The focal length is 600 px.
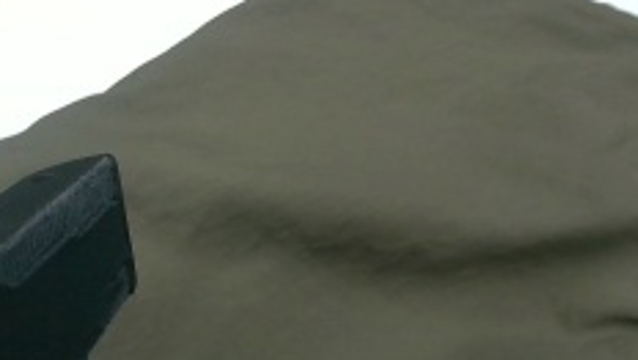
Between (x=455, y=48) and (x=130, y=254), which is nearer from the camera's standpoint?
(x=130, y=254)

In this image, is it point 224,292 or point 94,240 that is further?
point 224,292

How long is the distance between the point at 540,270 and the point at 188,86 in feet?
0.492

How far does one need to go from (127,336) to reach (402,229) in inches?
3.38

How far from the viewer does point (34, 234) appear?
7.2cm

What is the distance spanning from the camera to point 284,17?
0.264m

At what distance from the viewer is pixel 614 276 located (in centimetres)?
16.7

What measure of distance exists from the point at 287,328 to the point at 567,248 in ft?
0.279

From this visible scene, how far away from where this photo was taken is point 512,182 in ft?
0.606

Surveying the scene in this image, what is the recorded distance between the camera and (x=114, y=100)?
0.238 metres

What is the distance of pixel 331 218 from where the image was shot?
0.598 feet

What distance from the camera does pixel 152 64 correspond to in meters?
0.251

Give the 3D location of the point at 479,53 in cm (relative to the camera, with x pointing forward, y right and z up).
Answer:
(24.0, 6.6, 5.2)

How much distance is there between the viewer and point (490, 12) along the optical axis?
0.253m

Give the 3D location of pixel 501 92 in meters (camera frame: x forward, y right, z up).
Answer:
(0.223, 0.070, 0.034)

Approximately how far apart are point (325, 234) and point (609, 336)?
0.280ft

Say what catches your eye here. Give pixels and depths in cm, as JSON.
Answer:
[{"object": "cloth", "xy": [411, 141], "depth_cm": 21.2}]

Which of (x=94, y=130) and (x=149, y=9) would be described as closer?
(x=94, y=130)
